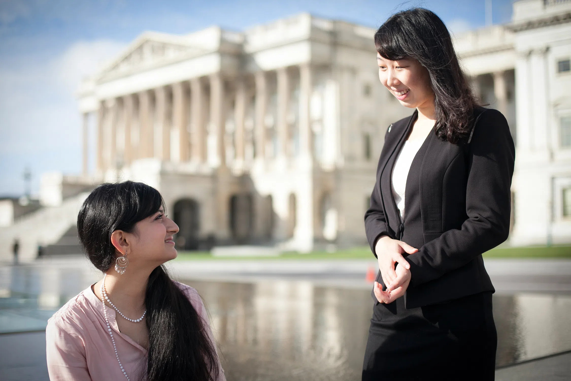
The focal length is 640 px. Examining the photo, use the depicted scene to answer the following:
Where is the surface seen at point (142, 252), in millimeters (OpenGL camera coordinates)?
(-806, -347, -3631)

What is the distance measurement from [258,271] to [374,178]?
29.3 meters

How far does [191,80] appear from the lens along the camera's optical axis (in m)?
61.6

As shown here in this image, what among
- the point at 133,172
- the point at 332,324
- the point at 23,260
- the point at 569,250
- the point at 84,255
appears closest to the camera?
the point at 84,255

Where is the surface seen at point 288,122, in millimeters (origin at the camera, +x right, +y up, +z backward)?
(236, 6033, -57000)

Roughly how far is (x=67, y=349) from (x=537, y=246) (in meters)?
35.7

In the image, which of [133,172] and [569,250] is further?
[133,172]

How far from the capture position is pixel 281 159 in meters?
56.8

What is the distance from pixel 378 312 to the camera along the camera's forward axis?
11.9ft

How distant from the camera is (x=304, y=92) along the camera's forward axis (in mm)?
55344

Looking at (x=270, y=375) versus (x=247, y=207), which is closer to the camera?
(x=270, y=375)

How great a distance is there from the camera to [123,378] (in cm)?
346

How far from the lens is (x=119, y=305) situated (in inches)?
144

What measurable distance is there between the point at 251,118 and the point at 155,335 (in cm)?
6105

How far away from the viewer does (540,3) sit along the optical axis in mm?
36406

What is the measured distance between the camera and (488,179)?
3303 mm

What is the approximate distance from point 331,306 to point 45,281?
14.0m

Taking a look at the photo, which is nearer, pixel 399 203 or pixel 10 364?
pixel 399 203

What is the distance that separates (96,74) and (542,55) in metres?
53.8

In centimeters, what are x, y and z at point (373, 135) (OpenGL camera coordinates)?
(810, 501, -5897)

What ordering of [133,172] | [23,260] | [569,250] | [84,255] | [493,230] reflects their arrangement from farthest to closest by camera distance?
[133,172], [23,260], [569,250], [84,255], [493,230]

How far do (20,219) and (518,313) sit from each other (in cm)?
5476

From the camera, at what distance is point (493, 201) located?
326 centimetres
